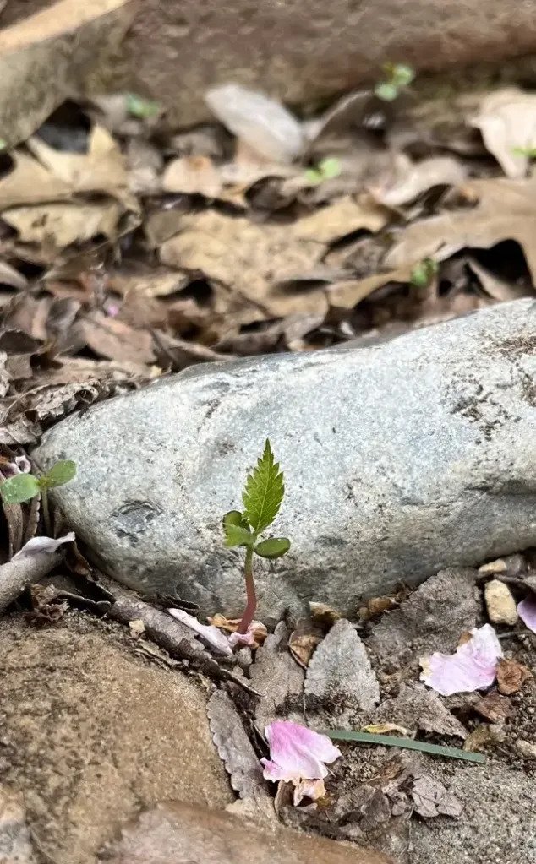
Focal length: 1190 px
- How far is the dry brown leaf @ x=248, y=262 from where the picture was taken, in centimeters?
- about 45.0 cm
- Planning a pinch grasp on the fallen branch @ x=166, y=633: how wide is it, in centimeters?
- about 0.7 cm
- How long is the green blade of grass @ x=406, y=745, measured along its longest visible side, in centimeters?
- about 3.7 cm
